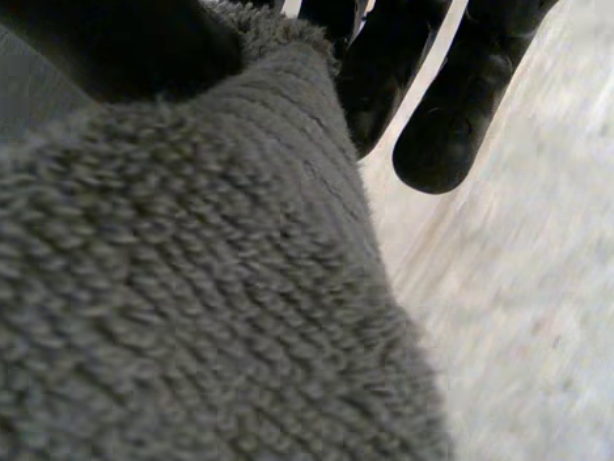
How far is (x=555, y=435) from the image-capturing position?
1.643 ft

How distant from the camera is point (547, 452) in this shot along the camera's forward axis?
19.68 inches

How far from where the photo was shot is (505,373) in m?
0.530

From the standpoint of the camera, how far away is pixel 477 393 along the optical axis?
21.03 inches

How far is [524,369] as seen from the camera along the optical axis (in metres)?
0.525

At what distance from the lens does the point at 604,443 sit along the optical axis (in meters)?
0.485

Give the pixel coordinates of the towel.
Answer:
(123, 331)

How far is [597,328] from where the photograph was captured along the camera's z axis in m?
0.510
